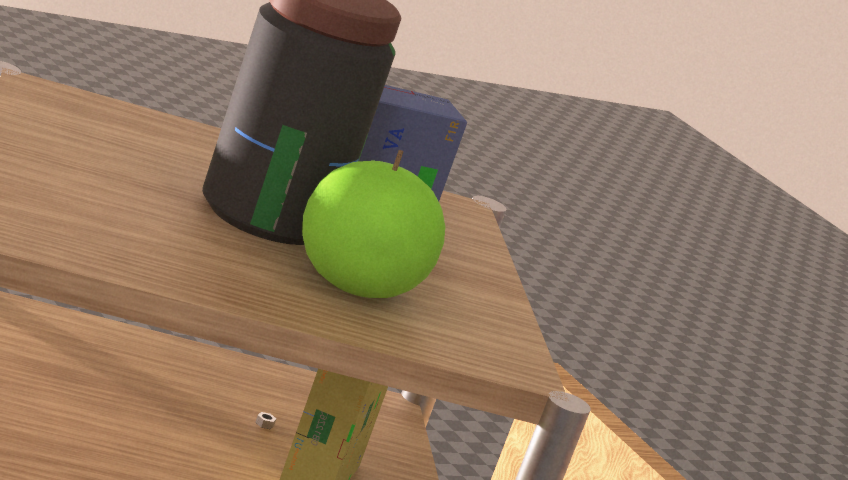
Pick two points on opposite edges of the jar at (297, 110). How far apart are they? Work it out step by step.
True size ≈ 7.1 cm
Edge pixels: (233, 90), (367, 133)
Size in pixels = sqrt((367 - 233)^2 + (133 - 90)^2) = 141 px
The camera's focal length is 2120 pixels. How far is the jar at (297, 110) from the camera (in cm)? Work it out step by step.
Depth = focal length * true size / size in pixels = 2120 * 7.1 / 141 = 106.8 cm
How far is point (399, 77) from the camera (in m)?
6.62
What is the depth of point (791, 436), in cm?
486.1
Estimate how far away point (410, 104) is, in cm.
115.4
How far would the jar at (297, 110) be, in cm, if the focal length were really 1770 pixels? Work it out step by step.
Depth = focal length * true size / size in pixels = 1770 * 7.1 / 141 = 89.1 cm
